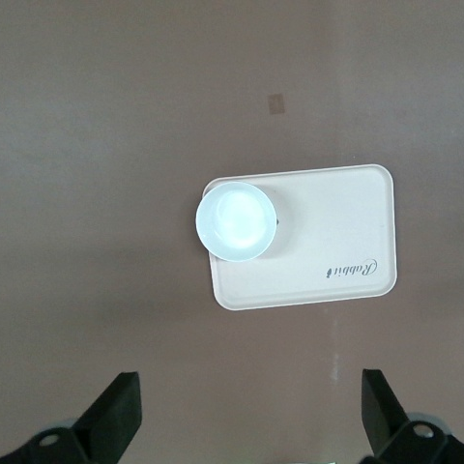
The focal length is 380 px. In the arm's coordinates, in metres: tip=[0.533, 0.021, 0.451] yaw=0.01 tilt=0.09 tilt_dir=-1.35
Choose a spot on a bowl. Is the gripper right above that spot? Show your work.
Bowl: at (236, 220)
Going straight down, the gripper lands at: (264, 227)
Gap right in the image ≈ -0.045 m
Gap up in the image ≈ 0.010 m
Image right, in the arm's axes = (cos(yaw), sin(yaw)) = (cos(0.01), sin(0.01)) = (1.000, 0.010)
Image up, in the arm's axes = (-sin(yaw), cos(yaw)) = (-0.010, 1.000)
Move = gap right × image right + gap up × image up = -0.045 × (1.000, 0.010) + 0.010 × (-0.010, 1.000) = (-0.045, 0.010) m
Target = tip + move = (0.533, 0.021) + (-0.045, 0.010) = (0.488, 0.031) m
Distance to move = √((-0.045)² + 0.010²) = 0.046 m
Lined up (within 0.02 m)? 0.046 ≥ 0.02, so no
